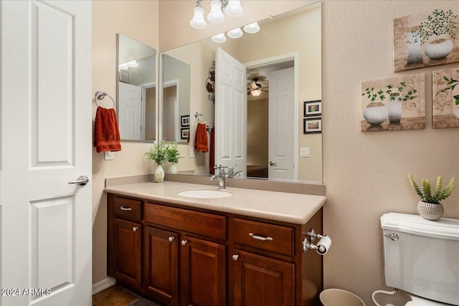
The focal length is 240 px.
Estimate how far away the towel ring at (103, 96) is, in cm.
189.5
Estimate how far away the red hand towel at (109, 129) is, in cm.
182.9
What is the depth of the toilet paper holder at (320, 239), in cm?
120.4
